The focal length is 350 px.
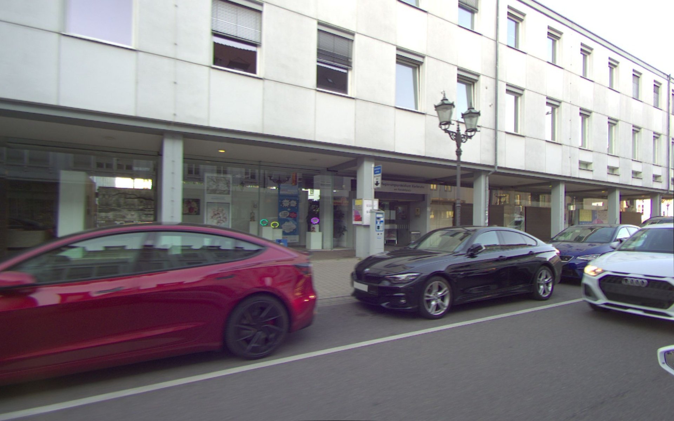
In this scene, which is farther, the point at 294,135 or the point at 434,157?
the point at 434,157

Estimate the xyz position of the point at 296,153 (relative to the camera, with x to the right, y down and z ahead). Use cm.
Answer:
(-150, -202, 1216)

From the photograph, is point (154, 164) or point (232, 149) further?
point (154, 164)

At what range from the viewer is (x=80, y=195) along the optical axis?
10564mm

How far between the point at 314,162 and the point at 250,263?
10580 mm

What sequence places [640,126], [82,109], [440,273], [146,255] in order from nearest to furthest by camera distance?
[146,255] < [440,273] < [82,109] < [640,126]

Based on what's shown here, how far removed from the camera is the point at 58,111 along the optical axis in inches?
306

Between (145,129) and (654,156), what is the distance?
103 ft

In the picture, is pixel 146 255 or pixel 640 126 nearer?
pixel 146 255

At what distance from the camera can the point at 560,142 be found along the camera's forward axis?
18.1 metres

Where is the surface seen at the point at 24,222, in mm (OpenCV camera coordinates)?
(-11473, 338, 12596)

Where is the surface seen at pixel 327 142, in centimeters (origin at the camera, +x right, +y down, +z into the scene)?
(-39, -220, 1125)

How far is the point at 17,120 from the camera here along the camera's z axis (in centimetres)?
828

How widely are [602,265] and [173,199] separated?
958 centimetres

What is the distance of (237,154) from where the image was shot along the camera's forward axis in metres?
12.2

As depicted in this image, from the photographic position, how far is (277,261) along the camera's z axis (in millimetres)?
3962

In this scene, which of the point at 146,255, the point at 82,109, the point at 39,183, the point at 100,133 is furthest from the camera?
the point at 39,183

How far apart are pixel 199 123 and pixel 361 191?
5.69 metres

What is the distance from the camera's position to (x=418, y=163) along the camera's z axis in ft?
46.7

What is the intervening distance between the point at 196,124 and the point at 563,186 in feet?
75.7

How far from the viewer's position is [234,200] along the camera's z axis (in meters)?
14.9

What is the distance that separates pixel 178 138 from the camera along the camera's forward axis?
9.27 meters

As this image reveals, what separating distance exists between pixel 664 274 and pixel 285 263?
17.5ft
